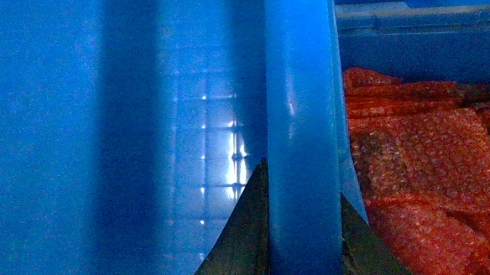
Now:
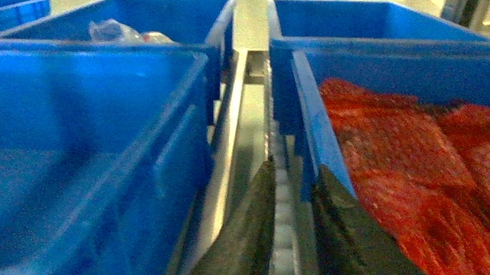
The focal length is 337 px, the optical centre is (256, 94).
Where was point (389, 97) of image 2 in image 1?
[423, 86]
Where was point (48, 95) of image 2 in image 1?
hidden
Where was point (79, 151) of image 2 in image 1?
hidden
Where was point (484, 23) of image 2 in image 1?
out of view
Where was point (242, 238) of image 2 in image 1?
on the gripper
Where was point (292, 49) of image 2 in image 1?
hidden
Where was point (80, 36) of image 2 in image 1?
hidden
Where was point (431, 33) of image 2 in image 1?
out of view
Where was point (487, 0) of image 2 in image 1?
out of view
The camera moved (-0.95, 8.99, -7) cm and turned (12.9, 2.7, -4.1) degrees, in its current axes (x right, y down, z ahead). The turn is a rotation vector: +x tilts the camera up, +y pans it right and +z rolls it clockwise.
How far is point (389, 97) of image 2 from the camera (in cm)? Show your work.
Same point in image 1: (423, 86)
Lens distortion: small
Corrected for the turn = (423, 86) rotated by (-12.9, -2.7, 4.1) degrees = (405, 174)
Disparity in y = 174 - 97 = 77 px
Pixels from centre = 174 - 94 = 80 px
Depth = (focal length · move down - pixels from centre · move ahead) / disparity = (337 · 8.99 - 80 · (-7)) / 77 = (3029.63 - (-560)) / 77 = 3589.63 / 77 = 46.6 cm
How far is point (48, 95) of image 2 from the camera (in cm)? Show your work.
Same point in image 1: hidden, so can't triangulate
Depth by eye ≈ 46.4 cm
